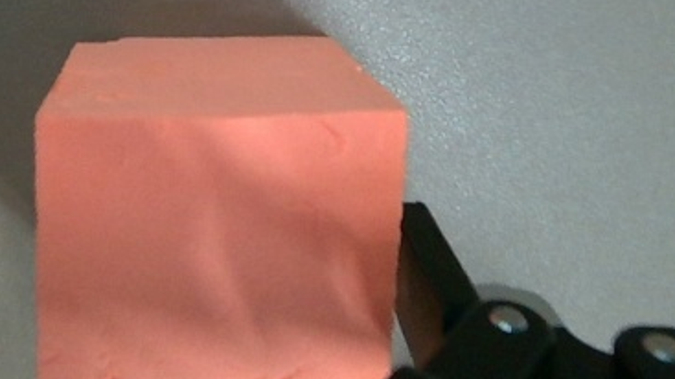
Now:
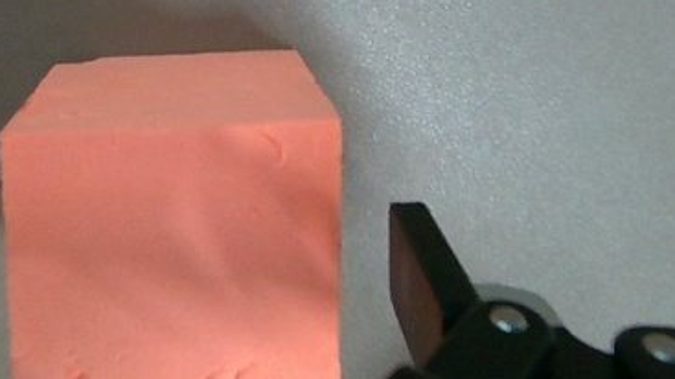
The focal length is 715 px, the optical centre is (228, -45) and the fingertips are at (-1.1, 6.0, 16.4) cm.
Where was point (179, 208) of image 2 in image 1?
[227, 201]
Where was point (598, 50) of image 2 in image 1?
[635, 52]
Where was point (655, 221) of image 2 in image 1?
out of view
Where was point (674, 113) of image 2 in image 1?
out of view
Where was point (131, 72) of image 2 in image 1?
[163, 54]
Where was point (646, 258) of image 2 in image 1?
[669, 266]
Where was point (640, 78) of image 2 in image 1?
out of view
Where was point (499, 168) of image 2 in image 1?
[528, 169]
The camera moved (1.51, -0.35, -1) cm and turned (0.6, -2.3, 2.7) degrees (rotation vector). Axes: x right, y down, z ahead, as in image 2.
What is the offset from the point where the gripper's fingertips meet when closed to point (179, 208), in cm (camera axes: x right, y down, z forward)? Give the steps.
Match in image 1: (227, 201)
Lens distortion: small
Without the rotation = (227, 201) rotated by (-0.6, 2.3, -2.7) degrees = (268, 209)
Disparity in x = 268 - 179 = 89 px
Pixels from centre = 268 - 228 = 40 px
Depth = (focal length × move right - pixels from centre × move ahead) / disparity = (715 × 1.51 - 40 × (-1)) / 89 = (1079.65 - (-40)) / 89 = 1119.65 / 89 = 12.6 cm
Right of the camera = (x - centre x) × depth / focal length = (179 - 228) × 12.6 / 715 = -0.9 cm
Down from the camera = (y - centre y) × depth / focal length = (208 - (-45)) × 12.6 / 715 = 4.5 cm
From the fingertips = (right, down, depth) - fingertips = (-0.9, 4.5, 12.6) - (-1.1, 6.0, 16.4) = (0.2, -1.5, -3.8) cm
Between the fingers? no
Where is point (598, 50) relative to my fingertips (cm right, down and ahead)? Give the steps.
Match in image 1: (635, 52)
Lens distortion: small
Without the rotation = (635, 52) rotated by (-0.6, 2.3, -2.7) degrees = (679, 42)
Disparity in x = 679 - 598 = 81 px
Pixels from centre = 679 - 228 = 451 px
Depth = (focal length × move right - pixels from centre × move ahead) / disparity = (715 × 1.51 - 451 × (-1)) / 81 = (1079.65 - (-451)) / 81 = 1530.65 / 81 = 18.9 cm
Right of the camera = (x - centre x) × depth / focal length = (598 - 228) × 18.9 / 715 = 9.8 cm
Down from the camera = (y - centre y) × depth / focal length = (50 - (-45)) × 18.9 / 715 = 2.5 cm
From the fingertips = (right, down, depth) - fingertips = (9.8, 2.5, 18.9) - (-1.1, 6.0, 16.4) = (10.9, -3.5, 2.5) cm
Between the fingers? no
